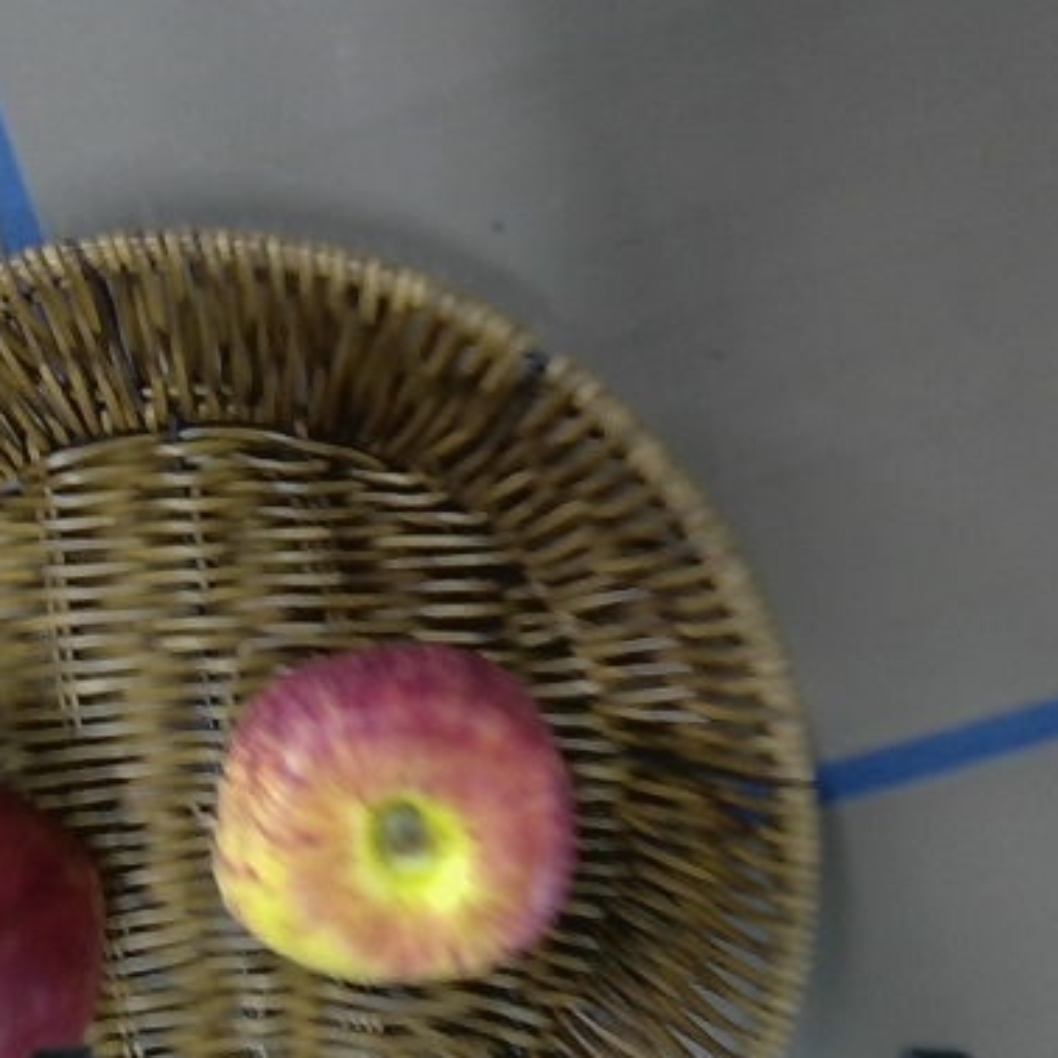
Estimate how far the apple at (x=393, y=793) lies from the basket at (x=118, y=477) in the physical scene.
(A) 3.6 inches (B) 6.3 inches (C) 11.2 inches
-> A
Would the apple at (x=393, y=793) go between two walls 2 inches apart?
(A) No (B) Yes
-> A
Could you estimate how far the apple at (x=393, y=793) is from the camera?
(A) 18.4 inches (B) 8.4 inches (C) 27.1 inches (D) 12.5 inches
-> B
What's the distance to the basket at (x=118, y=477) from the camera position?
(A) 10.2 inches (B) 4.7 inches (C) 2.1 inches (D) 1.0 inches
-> A
